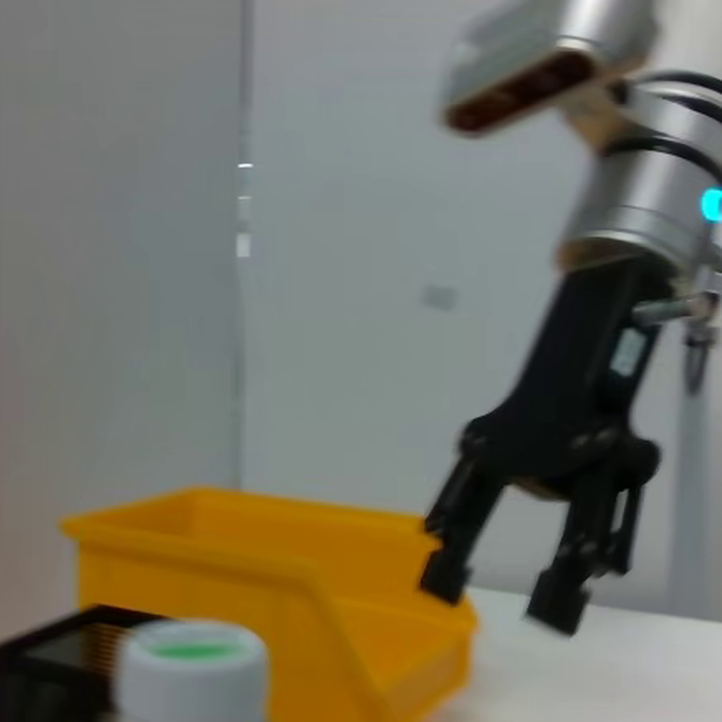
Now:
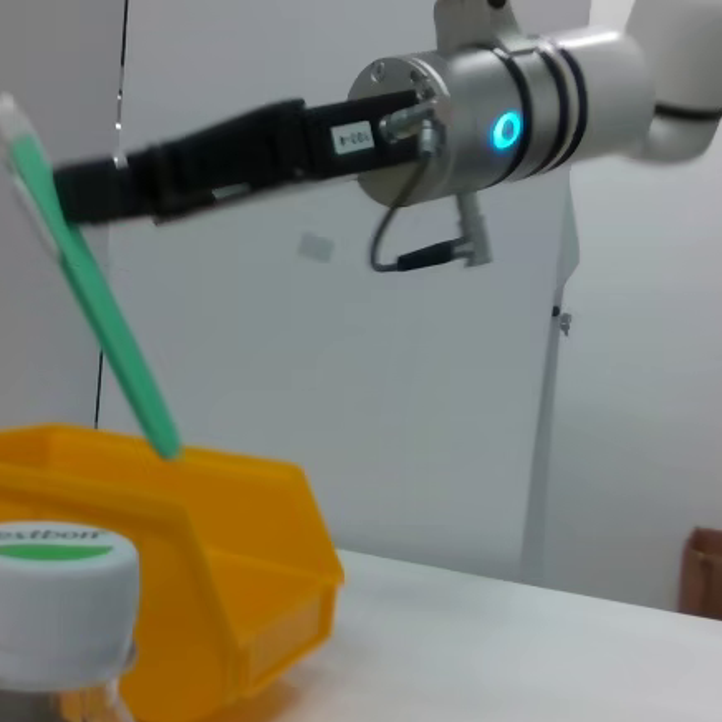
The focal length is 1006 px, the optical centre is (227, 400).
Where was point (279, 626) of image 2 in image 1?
[415, 675]
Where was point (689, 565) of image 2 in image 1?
out of view
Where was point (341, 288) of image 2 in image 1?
[462, 335]
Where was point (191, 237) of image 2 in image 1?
[313, 297]
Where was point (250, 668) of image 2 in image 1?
[390, 716]
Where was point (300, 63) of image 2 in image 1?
[406, 125]
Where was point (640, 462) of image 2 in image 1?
out of view
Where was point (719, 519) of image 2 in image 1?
out of view
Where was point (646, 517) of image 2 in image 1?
out of view
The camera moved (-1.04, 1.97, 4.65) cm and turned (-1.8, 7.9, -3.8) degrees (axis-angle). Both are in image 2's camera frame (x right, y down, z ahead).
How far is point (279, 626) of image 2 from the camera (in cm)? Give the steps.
Same point in image 1: (415, 675)
Lens distortion: small
Corrected for the turn = (415, 675) rotated by (1.8, -7.9, 3.8) degrees = (256, 645)
Shift in x = 256 - 279 = -23 px
Pixels from centre = 256 - 227 = 29 px
Depth = (focal length · move right - pixels from centre · move ahead) / shift = (1006 · (-1.04) - 29 · 4.65) / (-23) = (-1046.24 - 134.85) / (-23) = -1181.09 / (-23) = 51.4 cm
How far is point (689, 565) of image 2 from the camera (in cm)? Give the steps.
Same point in image 1: out of view, so can't triangulate
Depth by eye ≈ 216.0 cm
